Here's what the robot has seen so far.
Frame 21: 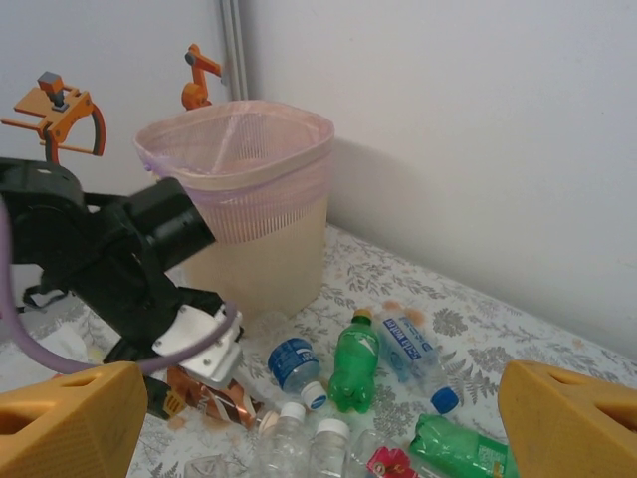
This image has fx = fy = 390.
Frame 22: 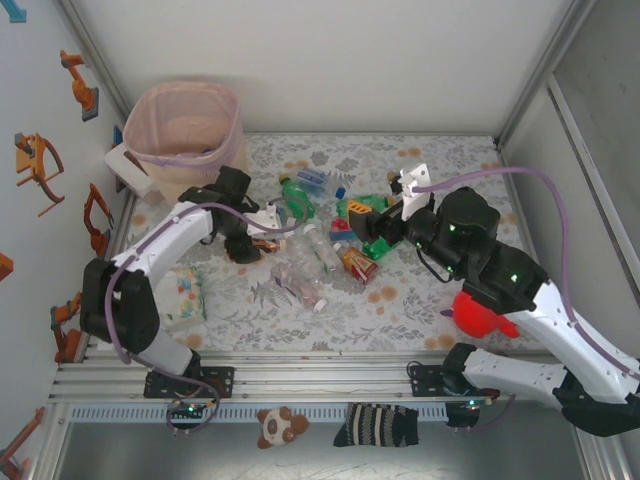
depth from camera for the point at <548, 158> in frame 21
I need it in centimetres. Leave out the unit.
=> 59
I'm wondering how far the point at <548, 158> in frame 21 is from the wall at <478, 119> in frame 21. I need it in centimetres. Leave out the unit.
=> 12
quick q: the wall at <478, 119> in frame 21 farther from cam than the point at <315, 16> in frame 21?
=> no
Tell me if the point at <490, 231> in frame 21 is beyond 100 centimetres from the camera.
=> no
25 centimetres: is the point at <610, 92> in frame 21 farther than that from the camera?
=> yes
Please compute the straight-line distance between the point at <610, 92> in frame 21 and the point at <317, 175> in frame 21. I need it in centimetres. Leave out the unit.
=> 40
